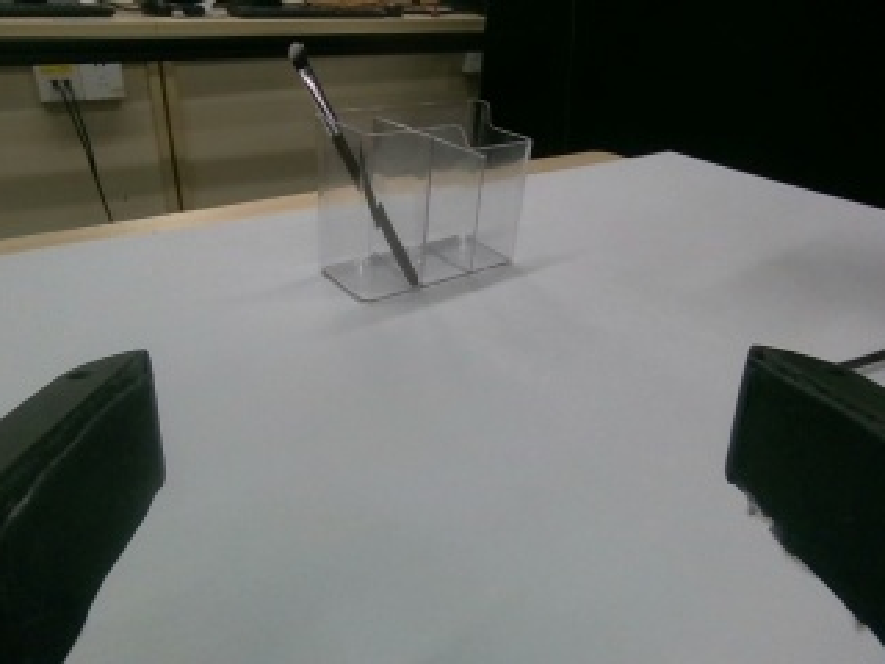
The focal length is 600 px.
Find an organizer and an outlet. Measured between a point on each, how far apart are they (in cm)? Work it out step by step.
Organizer: pixel (443, 161), depth ≈ 34.4 cm
Outlet: pixel (92, 78), depth ≈ 126.4 cm
Gap in the image plane ≈ 78.9 cm
Depth gap = 126.4 − 34.4 = 92.0 cm
Straight-line distance = √(gap in the image plane² + depth gap²) = √(78.9² + 92.0²) = 121.2 cm
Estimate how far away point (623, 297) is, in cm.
38.2
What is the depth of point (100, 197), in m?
1.39
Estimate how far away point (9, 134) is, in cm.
123.9
